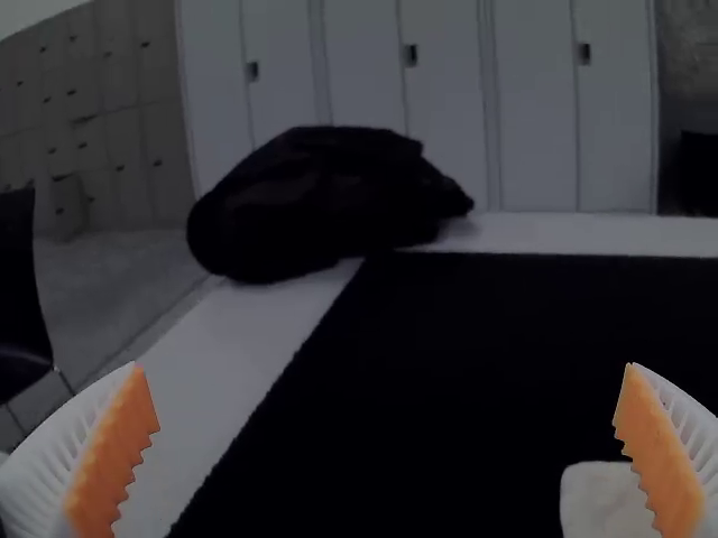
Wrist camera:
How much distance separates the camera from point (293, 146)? Roughly 101 centimeters.
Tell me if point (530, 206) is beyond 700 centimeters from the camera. No.
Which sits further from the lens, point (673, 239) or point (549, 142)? Point (549, 142).
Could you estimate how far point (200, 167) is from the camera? Roughly 373 centimeters.
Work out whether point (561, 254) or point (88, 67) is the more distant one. Point (88, 67).
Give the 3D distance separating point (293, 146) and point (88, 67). Roughly 348 centimeters.
